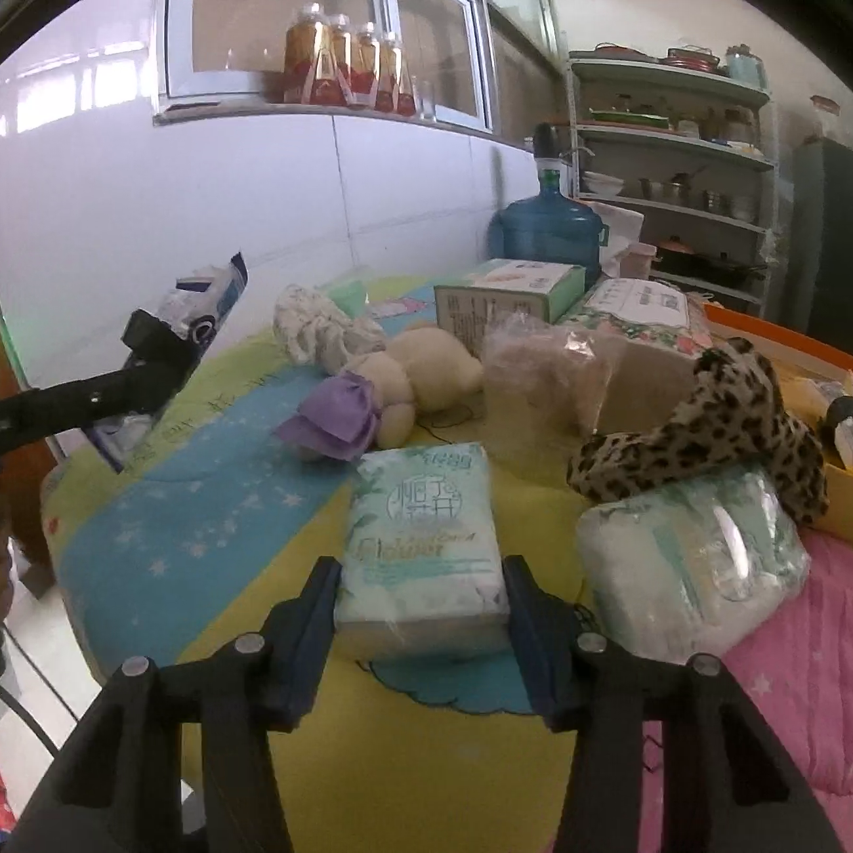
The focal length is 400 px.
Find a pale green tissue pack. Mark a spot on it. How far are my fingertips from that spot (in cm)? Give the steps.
Where the fingertips would meet: pixel (425, 569), depth ≈ 12.9 cm
Pale green tissue pack: pixel (421, 588), depth ≈ 10.6 cm
Forward = object depth − fingertip depth = 10.6 − 12.9 = -2.3 cm
Right of the fingertips ≈ -0.1 cm
Down from the fingertips ≈ -0.1 cm
Straight-line distance = √(forward² + right² + down²) = √((-2.3)² + (-0.1)² + (-0.1)²) = 2.3 cm
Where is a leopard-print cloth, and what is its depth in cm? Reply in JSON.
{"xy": [735, 418], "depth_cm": 9.2}
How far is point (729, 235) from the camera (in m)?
1.384
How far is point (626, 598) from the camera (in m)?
0.093
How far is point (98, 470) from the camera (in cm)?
21.6
